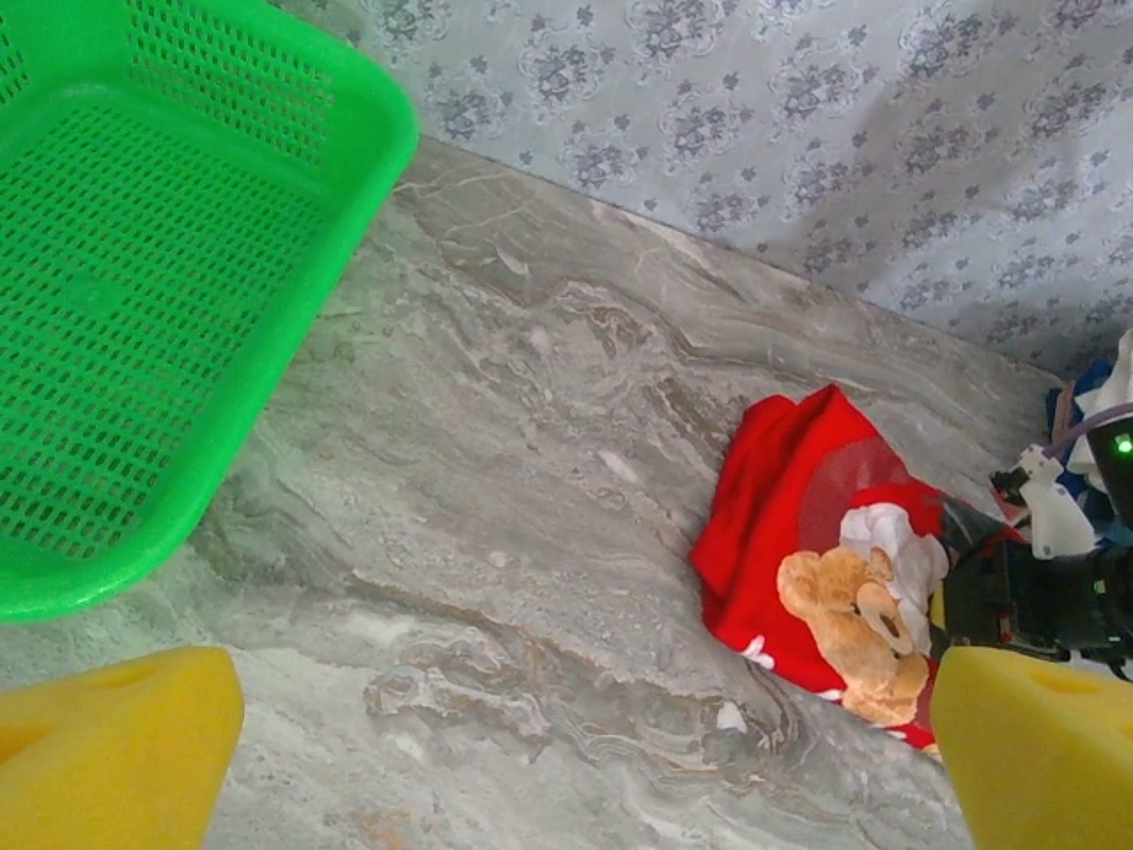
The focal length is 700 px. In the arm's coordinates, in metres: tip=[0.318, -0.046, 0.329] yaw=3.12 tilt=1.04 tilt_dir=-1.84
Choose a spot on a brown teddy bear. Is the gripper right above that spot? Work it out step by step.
Brown teddy bear: pixel (836, 592)
Going straight down, the gripper lands at: (349, 797)
Gap right in the image ≈ 0.292 m
Gap up in the image ≈ 0.127 m
Image right, in the arm's axes = (cos(yaw), sin(yaw)) = (cos(3.12), sin(3.12)) = (-1.000, 0.022)
Image up, in the arm's axes = (-sin(yaw), cos(yaw)) = (-0.022, -1.000)
Move = gap right × image right + gap up × image up = 0.292 × (-1.000, 0.022) + 0.127 × (-0.022, -1.000) = (-0.295, -0.121) m
Goal = tip + move = (0.318, -0.046) + (-0.295, -0.121) = (0.023, -0.167) m
Length of the move = √((-0.295)² + (-0.121)²) = 0.319 m
Lined up (within 0.02 m)? 0.319 ≥ 0.02, so no
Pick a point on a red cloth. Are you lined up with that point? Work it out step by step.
Red cloth: pixel (808, 461)
Going straight down, the gripper lands at: (349, 797)
Gap right in the image ≈ 0.279 m
Gap up in the image ≈ 0.219 m
Image right, in the arm's axes = (cos(yaw), sin(yaw)) = (cos(3.12), sin(3.12)) = (-1.000, 0.022)
Image up, in the arm's axes = (-sin(yaw), cos(yaw)) = (-0.022, -1.000)
Move = gap right × image right + gap up × image up = 0.279 × (-1.000, 0.022) + 0.219 × (-0.022, -1.000) = (-0.284, -0.213) m
Goal = tip + move = (0.318, -0.046) + (-0.284, -0.213) = (0.034, -0.259) m
Length of the move = √((-0.284)² + (-0.213)²) = 0.355 m
Lined up (within 0.02 m)? 0.355 ≥ 0.02, so no
